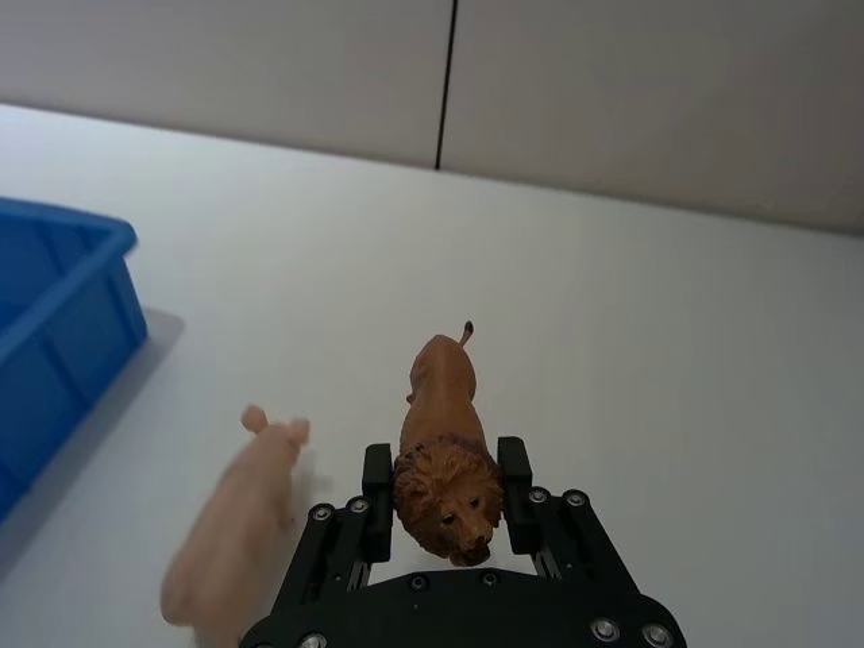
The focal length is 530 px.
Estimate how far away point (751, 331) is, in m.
0.37
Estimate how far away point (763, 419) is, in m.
0.31
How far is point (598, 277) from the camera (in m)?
0.40
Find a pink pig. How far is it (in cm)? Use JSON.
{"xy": [211, 586], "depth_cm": 17.2}
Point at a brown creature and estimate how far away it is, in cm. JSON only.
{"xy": [446, 486], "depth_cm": 14.6}
